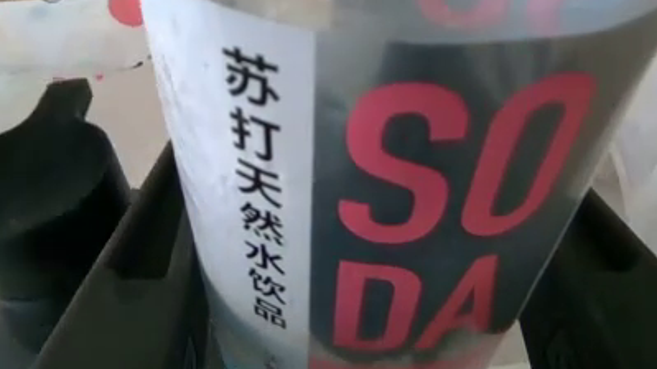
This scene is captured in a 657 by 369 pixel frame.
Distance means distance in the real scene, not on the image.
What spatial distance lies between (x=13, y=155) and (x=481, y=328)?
0.088 m

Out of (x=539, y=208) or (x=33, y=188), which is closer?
(x=539, y=208)

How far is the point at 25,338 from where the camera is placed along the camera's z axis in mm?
105

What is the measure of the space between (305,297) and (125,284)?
28 millimetres

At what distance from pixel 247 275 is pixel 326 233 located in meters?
0.016

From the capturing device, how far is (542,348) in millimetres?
90

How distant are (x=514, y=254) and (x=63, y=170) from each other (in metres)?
0.077

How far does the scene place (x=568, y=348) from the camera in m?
0.082

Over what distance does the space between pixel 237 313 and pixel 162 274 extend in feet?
0.045

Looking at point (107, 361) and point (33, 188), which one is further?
point (33, 188)

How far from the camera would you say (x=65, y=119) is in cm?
10.5

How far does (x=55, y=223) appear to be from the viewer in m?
0.090

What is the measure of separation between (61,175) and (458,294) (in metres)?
0.071

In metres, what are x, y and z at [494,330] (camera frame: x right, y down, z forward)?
(0.025, 0.022, 0.085)

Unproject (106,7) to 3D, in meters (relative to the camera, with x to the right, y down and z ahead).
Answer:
(-0.069, -0.055, 0.160)

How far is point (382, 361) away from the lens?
3.26 inches

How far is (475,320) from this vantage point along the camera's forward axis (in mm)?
80

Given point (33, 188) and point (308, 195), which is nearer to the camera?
point (308, 195)

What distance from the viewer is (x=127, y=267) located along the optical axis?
0.085 m

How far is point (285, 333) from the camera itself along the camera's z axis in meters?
0.080

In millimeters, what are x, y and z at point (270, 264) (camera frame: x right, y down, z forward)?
(-7, 10, 70)
